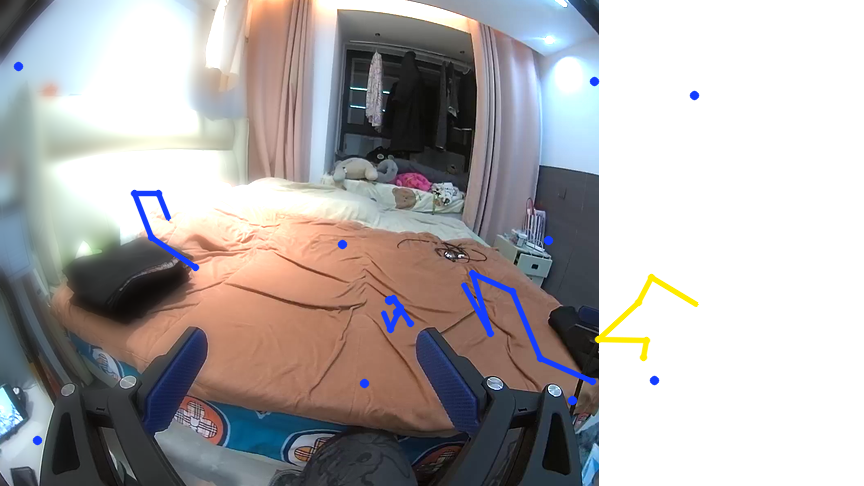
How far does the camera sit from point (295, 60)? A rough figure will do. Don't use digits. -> one hundred fifty-nine centimetres
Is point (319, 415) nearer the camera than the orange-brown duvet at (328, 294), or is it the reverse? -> point (319, 415)
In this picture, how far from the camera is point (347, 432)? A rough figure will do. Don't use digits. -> thirty-five centimetres
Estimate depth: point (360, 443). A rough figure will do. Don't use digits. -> thirty centimetres
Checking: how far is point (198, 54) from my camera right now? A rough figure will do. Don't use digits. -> one hundred twenty-eight centimetres
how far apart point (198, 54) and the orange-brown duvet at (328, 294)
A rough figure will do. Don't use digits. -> one hundred seventy-seven centimetres
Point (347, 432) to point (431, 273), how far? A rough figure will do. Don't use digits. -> sixty-one centimetres
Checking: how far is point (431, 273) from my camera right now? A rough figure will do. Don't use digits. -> seventy-eight centimetres
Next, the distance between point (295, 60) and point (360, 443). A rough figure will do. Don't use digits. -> two hundred nineteen centimetres
